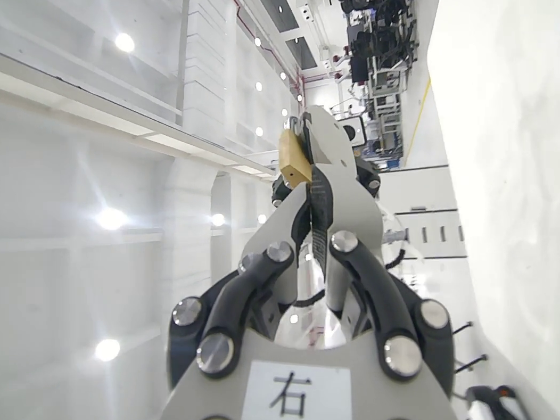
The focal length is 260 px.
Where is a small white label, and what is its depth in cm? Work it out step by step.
Location: (285, 395)
Opposite edges: (246, 392), (351, 401)
Apparent size = sqrt((351 - 246)^2 + (401 - 392)^2) = 105 px
Real size: about 2.5 cm
Distance = focal length * real size / apparent size = 260 * 2.5 / 105 = 6.2 cm
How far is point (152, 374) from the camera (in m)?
3.532
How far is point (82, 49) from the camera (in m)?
3.063
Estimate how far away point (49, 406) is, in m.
2.303
